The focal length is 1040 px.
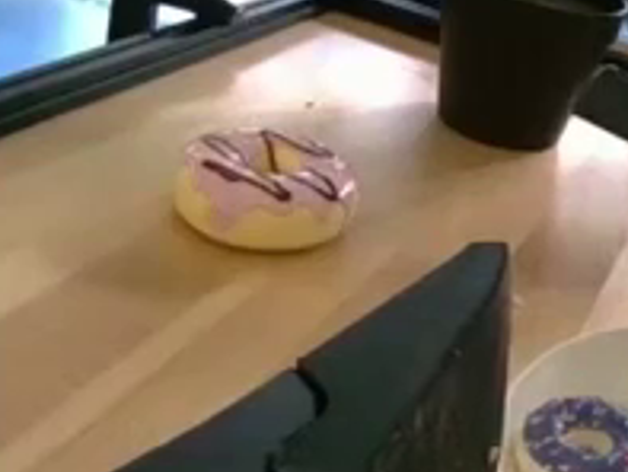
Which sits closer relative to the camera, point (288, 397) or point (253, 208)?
point (288, 397)

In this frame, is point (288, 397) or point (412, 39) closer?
point (288, 397)

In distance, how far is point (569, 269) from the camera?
480 mm

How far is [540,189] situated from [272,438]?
0.502 metres

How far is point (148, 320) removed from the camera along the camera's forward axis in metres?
0.399

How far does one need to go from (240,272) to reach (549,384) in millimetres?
143

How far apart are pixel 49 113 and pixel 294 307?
18.6 cm

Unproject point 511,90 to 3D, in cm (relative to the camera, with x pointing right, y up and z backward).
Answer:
(10.8, 7.9, -56.2)

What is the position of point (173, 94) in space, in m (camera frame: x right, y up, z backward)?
(-0.072, 0.077, -0.584)

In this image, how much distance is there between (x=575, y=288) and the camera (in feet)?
1.519

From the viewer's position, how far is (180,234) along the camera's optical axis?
455 millimetres

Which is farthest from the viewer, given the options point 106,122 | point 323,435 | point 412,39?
point 412,39

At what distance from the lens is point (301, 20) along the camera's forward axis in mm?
733

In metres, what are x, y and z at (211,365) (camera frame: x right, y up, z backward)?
(-0.032, -0.043, -0.378)

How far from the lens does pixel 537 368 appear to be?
35.0 centimetres

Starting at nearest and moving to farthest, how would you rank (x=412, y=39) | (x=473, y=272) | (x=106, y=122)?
(x=473, y=272)
(x=106, y=122)
(x=412, y=39)

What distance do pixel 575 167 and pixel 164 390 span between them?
1.017 feet

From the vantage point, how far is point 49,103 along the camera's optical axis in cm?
53.5

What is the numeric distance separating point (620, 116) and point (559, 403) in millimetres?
97

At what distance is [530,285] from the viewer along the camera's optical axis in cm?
46.0

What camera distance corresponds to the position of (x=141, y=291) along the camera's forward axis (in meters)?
0.413

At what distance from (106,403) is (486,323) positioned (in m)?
0.278

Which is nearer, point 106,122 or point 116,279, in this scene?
point 116,279
